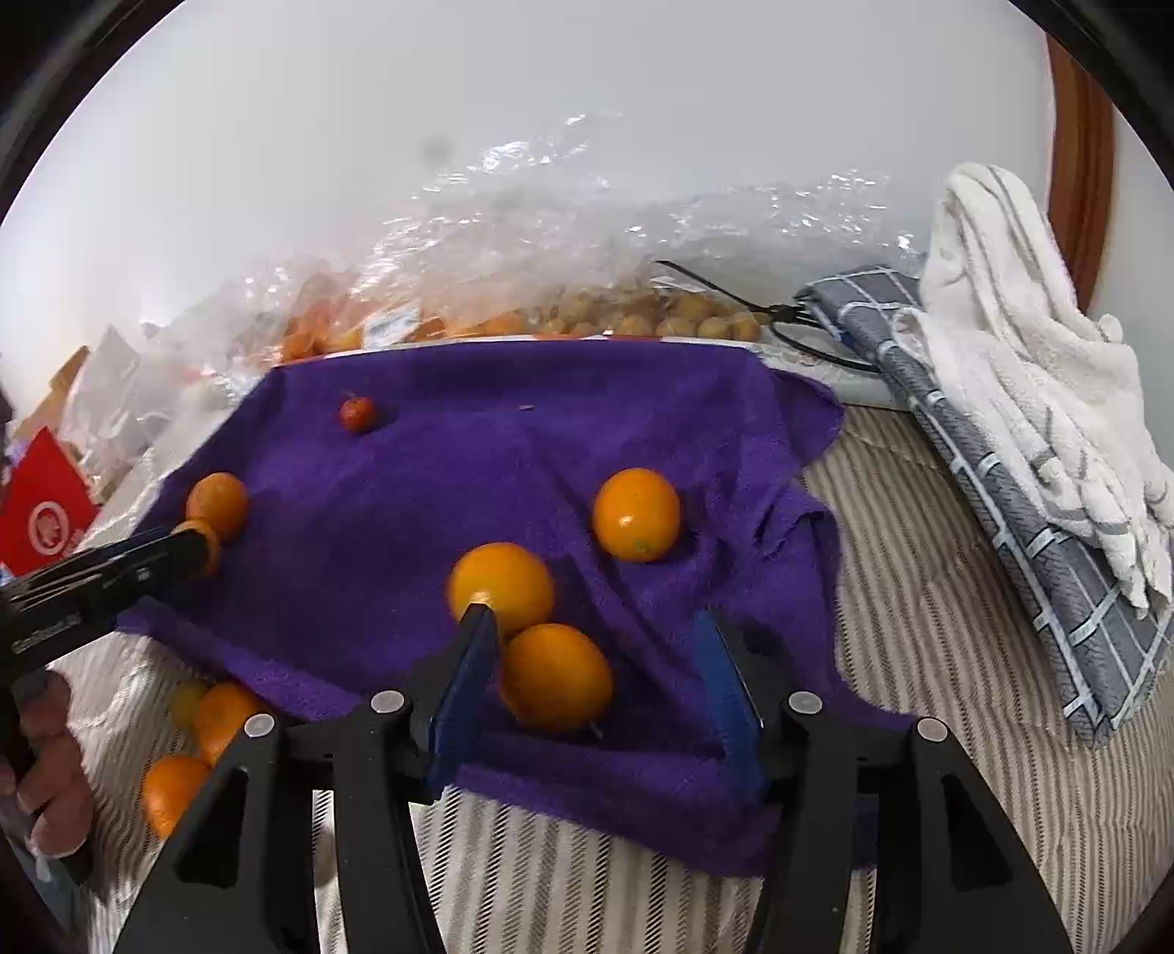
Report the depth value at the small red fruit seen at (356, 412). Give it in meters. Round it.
I'd say 0.24 m.
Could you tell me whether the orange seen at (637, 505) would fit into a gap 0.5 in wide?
Nope.
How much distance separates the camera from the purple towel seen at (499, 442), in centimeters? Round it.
Estimated at 22 cm.
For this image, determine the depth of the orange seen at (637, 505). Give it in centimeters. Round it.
Looks like 15 cm.
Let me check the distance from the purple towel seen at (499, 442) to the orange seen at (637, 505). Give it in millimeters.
approx 100 mm
